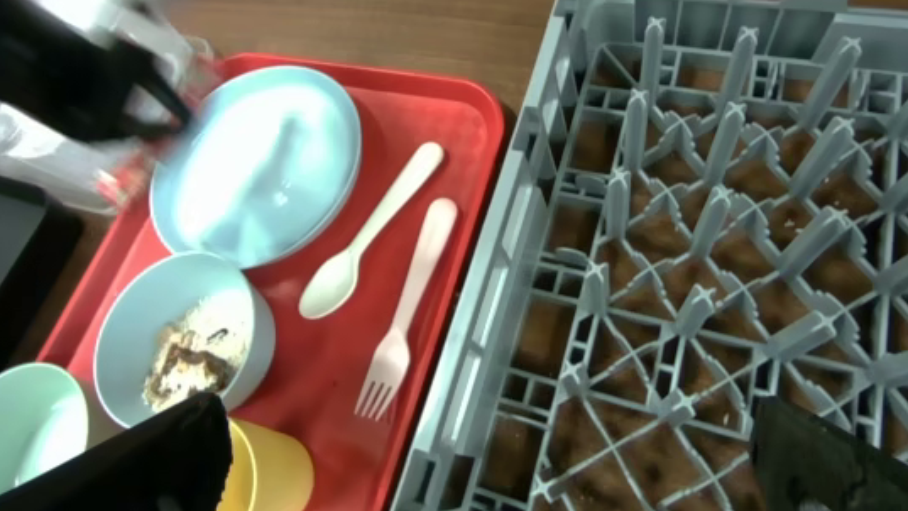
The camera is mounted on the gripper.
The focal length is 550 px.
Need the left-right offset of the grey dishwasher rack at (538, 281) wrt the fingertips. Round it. 3 centimeters to the right or so.
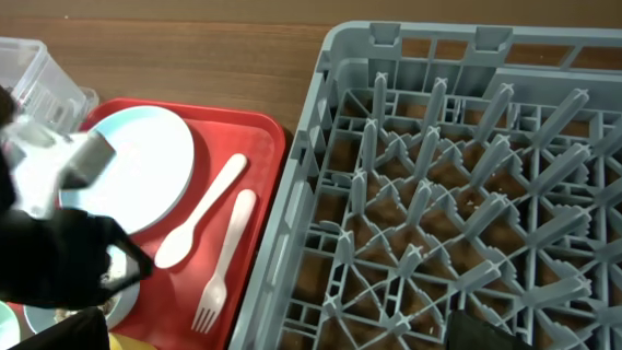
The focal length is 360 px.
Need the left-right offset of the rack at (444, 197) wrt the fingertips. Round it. 16 centimeters to the right or so.
